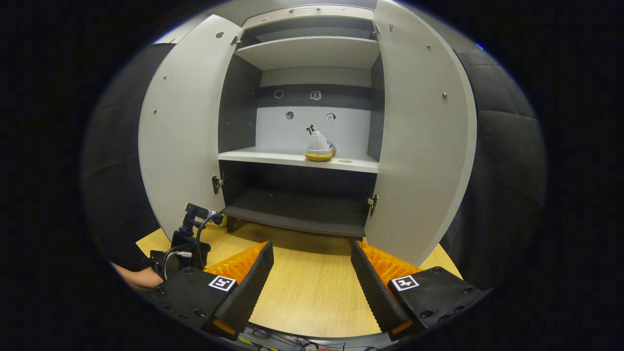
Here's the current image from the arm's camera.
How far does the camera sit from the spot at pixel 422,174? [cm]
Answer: roughly 16.9cm
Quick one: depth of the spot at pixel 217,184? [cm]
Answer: roughly 42.5cm
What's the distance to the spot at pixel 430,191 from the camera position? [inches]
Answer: roughly 5.8in
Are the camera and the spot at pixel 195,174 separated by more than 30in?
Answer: no
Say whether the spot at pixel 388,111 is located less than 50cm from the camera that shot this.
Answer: yes
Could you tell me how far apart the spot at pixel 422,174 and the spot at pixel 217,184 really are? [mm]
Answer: roughly 515mm
